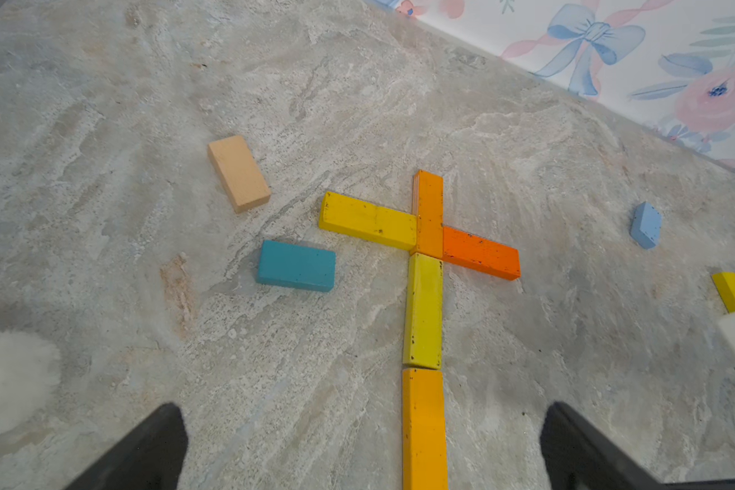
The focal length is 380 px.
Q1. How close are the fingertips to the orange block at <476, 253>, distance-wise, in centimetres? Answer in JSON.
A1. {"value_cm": 28.8}

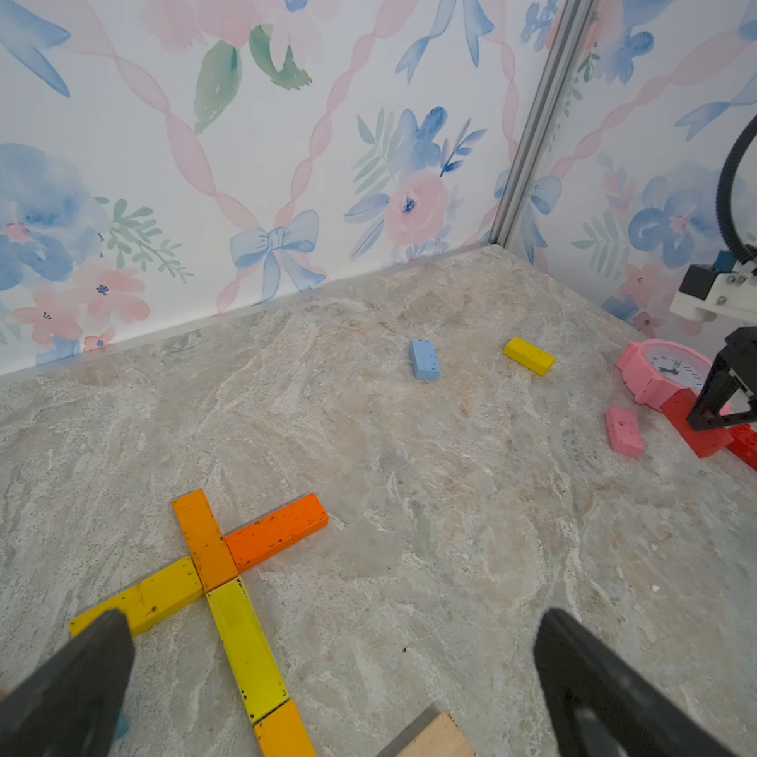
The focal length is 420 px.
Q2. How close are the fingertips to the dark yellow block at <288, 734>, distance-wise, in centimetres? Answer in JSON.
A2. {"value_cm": 24.3}

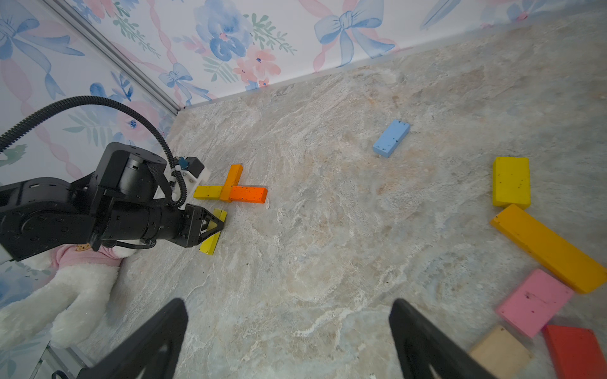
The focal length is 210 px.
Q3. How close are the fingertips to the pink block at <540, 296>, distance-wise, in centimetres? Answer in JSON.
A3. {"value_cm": 29.1}

